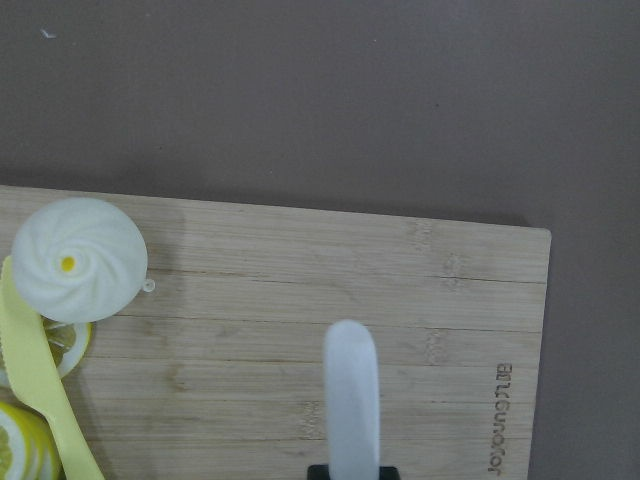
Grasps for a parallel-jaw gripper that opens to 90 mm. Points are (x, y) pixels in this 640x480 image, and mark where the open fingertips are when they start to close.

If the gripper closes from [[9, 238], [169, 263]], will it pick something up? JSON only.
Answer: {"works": true}

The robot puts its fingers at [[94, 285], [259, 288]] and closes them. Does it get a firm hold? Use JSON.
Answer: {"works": false, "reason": "finger_hits_object"}

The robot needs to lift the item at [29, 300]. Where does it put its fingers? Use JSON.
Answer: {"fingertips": [[66, 177], [113, 335]]}

